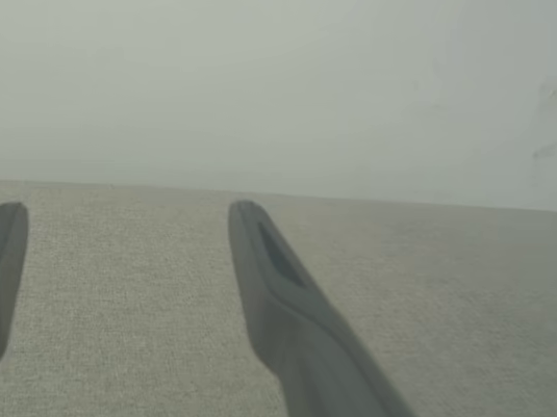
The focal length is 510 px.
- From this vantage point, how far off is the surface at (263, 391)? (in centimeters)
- 28.7 centimeters
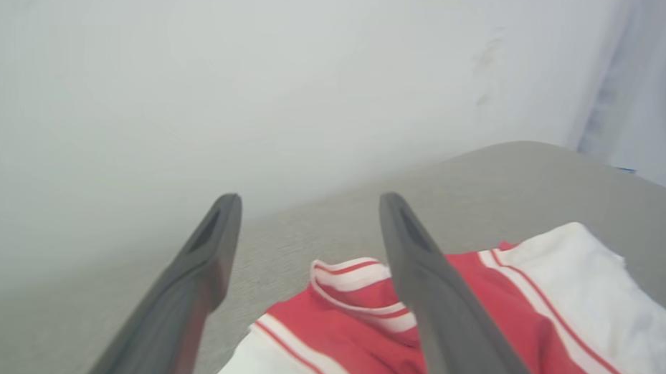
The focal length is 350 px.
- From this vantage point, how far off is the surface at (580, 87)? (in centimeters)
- 83.9 centimeters
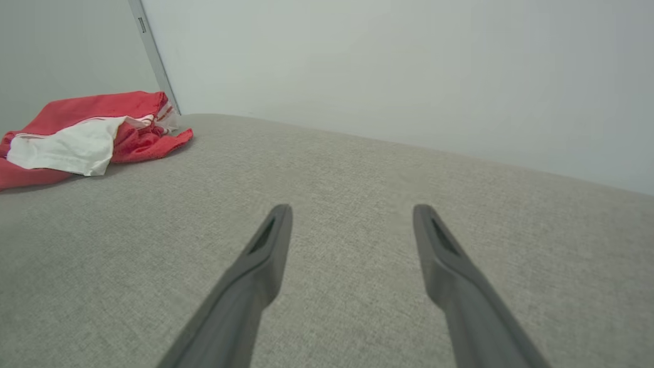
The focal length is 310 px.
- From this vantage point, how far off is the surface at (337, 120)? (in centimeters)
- 62.6 centimeters
